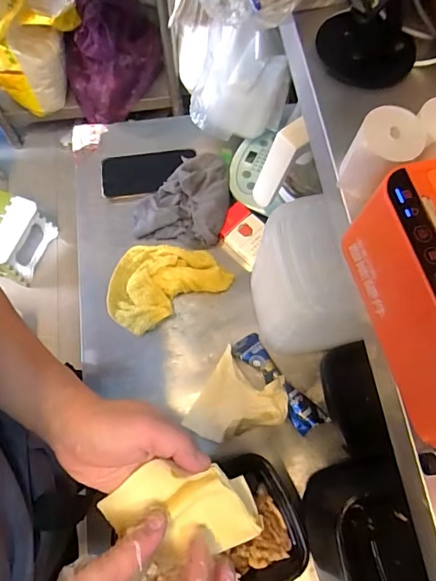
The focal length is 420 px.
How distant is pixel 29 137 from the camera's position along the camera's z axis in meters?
1.801

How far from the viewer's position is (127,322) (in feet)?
2.026

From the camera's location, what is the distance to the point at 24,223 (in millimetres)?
1398

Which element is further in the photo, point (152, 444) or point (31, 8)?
point (31, 8)

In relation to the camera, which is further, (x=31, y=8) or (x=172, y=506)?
(x=31, y=8)

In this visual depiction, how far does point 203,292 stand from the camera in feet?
2.090

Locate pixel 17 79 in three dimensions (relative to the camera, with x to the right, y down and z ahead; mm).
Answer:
(-724, -762, 1484)

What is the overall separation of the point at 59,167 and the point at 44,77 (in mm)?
353

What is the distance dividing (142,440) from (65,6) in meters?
1.499

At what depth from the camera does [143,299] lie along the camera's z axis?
61.8cm

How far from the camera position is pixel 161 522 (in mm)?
357

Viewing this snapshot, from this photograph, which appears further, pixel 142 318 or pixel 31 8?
pixel 31 8

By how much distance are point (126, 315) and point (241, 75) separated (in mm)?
376

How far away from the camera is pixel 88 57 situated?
1.473 metres

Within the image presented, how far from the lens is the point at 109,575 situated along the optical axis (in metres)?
0.319

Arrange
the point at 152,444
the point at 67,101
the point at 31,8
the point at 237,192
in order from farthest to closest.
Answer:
the point at 67,101 > the point at 31,8 > the point at 237,192 > the point at 152,444

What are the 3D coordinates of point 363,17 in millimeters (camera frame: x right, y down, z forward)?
(119, -224, 341)

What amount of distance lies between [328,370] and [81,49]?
4.730 feet

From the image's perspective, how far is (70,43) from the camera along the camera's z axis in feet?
4.976

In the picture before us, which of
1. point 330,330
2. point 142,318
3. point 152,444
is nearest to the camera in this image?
point 152,444

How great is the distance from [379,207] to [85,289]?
1.667ft

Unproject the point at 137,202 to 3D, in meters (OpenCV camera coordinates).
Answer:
(-0.133, -0.145, 0.694)

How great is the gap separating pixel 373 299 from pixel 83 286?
1.599 feet
